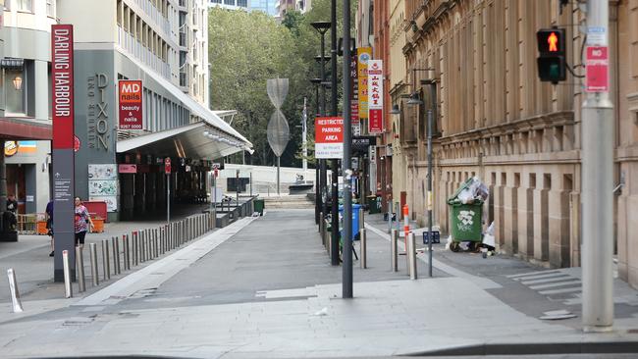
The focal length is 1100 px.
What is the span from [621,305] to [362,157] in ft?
209

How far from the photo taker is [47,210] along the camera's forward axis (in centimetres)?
3222

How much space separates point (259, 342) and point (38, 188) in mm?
39710

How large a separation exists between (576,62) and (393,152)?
41.2 meters

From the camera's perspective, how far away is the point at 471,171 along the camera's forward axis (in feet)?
107

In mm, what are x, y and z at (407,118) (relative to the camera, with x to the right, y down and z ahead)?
(3880, -2679, 48062)

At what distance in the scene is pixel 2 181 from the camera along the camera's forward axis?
39.5m

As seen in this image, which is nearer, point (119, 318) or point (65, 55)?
point (119, 318)

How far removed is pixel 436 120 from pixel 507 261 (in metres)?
16.6

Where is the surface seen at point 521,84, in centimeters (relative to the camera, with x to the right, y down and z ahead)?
(460, -215, 2495)

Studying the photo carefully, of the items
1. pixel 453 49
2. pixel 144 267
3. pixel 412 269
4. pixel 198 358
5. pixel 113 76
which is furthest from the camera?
pixel 113 76

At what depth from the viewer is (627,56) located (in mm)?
17594

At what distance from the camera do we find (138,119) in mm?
53719

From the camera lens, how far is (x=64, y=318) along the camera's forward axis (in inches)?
683

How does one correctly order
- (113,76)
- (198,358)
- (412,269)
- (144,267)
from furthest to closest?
(113,76) → (144,267) → (412,269) → (198,358)

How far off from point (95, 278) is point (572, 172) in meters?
9.79

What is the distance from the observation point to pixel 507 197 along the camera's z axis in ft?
86.1

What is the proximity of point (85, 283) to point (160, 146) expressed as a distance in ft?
116

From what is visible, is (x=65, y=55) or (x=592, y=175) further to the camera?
(x=65, y=55)

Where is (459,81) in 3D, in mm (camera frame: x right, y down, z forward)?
(4504, -3123, 35188)

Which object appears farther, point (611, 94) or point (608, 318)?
point (611, 94)

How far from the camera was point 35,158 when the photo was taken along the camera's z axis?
167ft

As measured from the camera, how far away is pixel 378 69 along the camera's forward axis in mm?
54594
